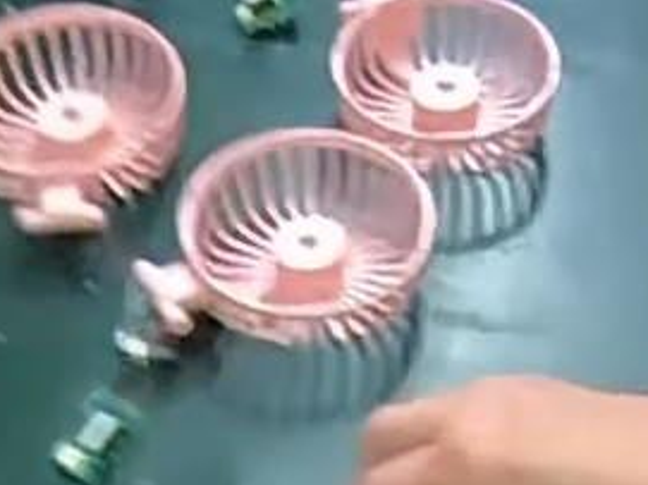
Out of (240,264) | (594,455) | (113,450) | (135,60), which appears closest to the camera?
(594,455)

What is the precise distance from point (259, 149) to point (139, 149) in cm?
5.5

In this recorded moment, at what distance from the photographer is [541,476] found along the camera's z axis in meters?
0.39

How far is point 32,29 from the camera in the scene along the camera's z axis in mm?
605

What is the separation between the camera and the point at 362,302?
53.8 centimetres

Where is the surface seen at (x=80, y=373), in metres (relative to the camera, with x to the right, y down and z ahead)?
(-0.085, 0.046, 0.528)

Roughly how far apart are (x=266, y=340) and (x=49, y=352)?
0.256 ft

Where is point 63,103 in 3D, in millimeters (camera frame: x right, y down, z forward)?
(-103, -55, 598)

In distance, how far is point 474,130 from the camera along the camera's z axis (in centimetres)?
58.7

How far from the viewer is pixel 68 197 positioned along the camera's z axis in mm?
553

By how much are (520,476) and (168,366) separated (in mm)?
174

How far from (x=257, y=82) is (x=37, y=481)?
259mm

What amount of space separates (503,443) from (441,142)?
0.643ft

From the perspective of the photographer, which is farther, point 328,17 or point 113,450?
point 328,17

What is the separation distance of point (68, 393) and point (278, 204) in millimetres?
106

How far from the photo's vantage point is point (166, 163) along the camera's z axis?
58.1 cm

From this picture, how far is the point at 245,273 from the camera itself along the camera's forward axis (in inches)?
21.42

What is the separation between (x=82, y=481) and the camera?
0.50m

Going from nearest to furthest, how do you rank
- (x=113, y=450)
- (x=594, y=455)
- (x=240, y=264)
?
1. (x=594, y=455)
2. (x=113, y=450)
3. (x=240, y=264)

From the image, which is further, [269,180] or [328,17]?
[328,17]

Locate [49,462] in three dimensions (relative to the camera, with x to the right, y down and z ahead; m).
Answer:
(-0.091, 0.073, 0.501)

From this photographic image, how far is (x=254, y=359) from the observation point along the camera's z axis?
0.53 metres

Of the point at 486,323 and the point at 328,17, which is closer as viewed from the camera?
the point at 486,323
